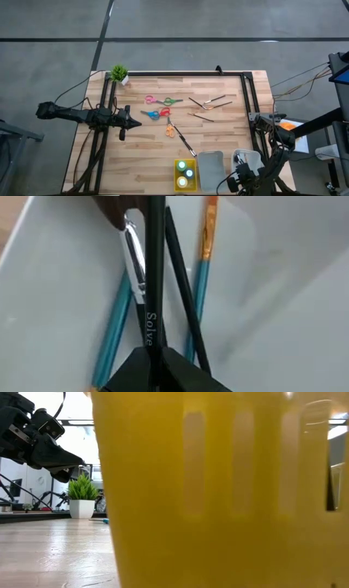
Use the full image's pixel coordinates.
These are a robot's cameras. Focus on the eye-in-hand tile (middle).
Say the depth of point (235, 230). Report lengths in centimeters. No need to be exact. 20 cm
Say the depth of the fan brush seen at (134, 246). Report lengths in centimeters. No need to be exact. 15 cm
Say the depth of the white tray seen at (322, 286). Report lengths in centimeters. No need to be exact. 16 cm
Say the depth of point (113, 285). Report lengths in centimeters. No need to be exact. 16 cm
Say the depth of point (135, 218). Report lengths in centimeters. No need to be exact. 15 cm
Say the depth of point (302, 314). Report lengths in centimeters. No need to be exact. 16 cm
